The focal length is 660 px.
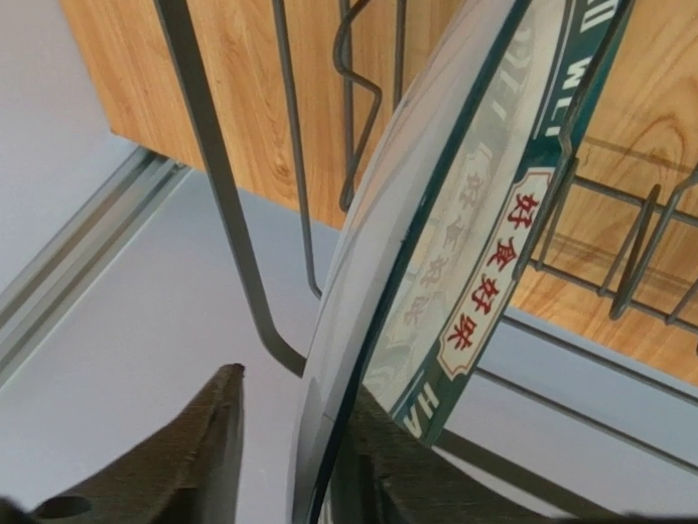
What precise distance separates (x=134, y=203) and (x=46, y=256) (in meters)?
0.077

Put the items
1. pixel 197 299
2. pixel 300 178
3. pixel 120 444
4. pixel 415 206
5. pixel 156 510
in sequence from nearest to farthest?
1. pixel 156 510
2. pixel 415 206
3. pixel 300 178
4. pixel 120 444
5. pixel 197 299

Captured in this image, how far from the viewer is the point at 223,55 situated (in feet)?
1.143

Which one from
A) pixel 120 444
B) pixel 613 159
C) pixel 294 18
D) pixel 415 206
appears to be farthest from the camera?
pixel 120 444

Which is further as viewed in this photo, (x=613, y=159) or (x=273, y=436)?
(x=273, y=436)

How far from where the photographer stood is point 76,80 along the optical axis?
42.0 cm

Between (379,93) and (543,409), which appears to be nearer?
(379,93)

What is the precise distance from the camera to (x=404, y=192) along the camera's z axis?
0.090 metres

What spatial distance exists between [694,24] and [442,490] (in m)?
0.204

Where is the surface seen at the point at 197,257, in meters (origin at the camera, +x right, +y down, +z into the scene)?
(-0.114, -0.003, 0.482)

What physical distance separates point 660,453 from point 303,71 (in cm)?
29.8

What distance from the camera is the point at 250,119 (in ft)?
1.240

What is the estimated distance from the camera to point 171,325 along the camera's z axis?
452 millimetres

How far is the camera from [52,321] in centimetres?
45.0

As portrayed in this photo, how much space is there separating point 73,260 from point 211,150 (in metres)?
0.301

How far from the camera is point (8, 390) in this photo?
0.425 meters

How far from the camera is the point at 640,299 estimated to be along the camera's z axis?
0.334m

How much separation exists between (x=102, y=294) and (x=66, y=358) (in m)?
0.053

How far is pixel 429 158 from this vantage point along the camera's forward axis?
0.089m

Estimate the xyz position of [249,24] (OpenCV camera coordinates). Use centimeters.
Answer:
(-4.9, -11.5, 32.1)

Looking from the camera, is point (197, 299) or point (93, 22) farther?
point (197, 299)

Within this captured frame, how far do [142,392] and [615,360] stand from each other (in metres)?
0.296

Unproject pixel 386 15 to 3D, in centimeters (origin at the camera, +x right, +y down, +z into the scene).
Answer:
(1.4, -10.2, 28.0)
